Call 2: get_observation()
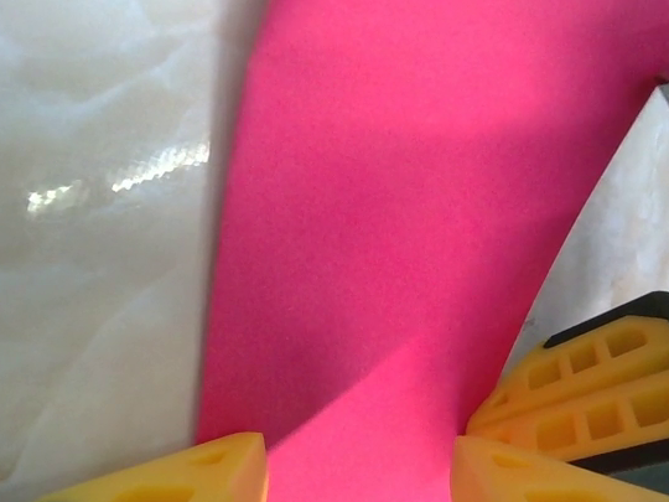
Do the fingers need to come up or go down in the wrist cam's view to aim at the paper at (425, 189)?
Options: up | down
up
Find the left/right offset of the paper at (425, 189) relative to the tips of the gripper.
right 15 mm
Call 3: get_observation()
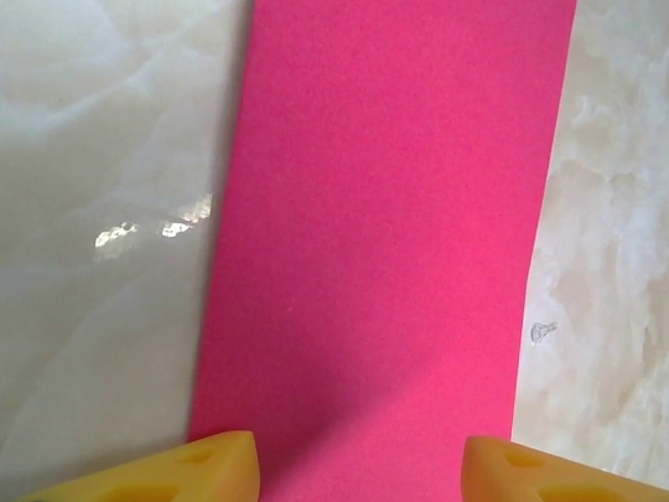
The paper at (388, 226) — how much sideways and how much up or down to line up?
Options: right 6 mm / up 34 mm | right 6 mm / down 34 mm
right 6 mm / up 34 mm
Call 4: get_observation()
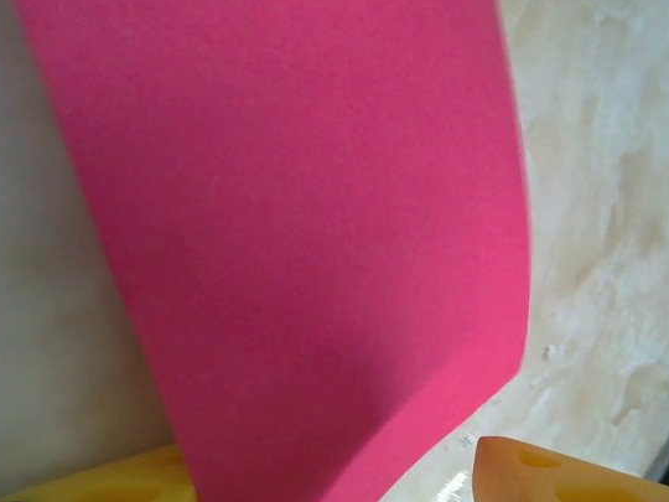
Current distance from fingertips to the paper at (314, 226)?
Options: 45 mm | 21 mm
45 mm
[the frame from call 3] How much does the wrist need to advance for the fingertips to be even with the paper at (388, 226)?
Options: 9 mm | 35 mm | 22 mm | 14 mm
35 mm
